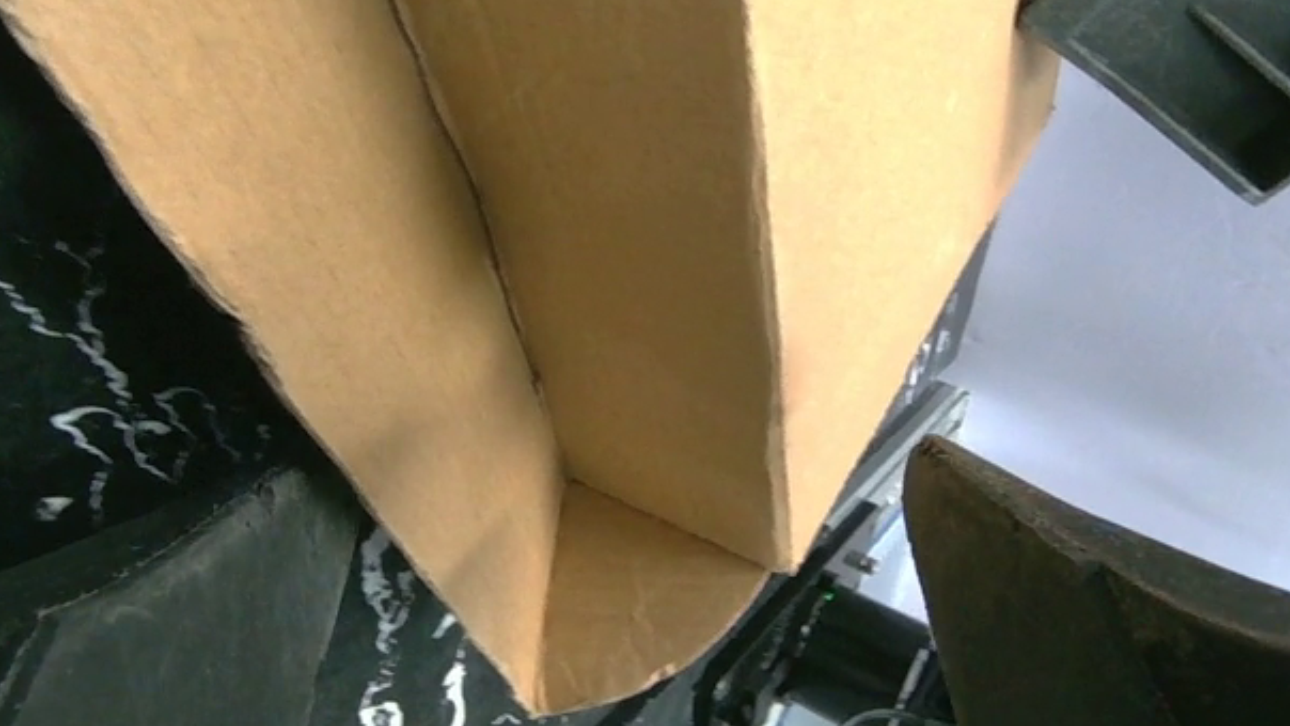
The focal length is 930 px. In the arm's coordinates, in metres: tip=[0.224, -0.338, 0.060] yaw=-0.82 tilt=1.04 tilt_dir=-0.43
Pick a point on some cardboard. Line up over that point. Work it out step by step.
Cardboard: pixel (588, 312)
Spot straight below the gripper: (492, 397)
Error right in the image ≈ 0.009 m
Error up in the image ≈ 0.017 m
Image right, in the arm's axes = (cos(yaw), sin(yaw)) = (cos(-0.82), sin(-0.82)) = (0.682, -0.731)
Image up, in the arm's axes = (-sin(yaw), cos(yaw)) = (0.731, 0.682)
Move = error right * image right + error up * image up = 0.009 * (0.682, -0.731) + 0.017 * (0.731, 0.682) = (0.019, 0.005) m
Target = tip + move = (0.224, -0.338) + (0.019, 0.005) = (0.243, -0.333) m
Distance to move = sqrt(0.019^2 + 0.005^2) = 0.01965 m
Lined up before the move (within 0.02 m)? 0.01965 < 0.02, so yes
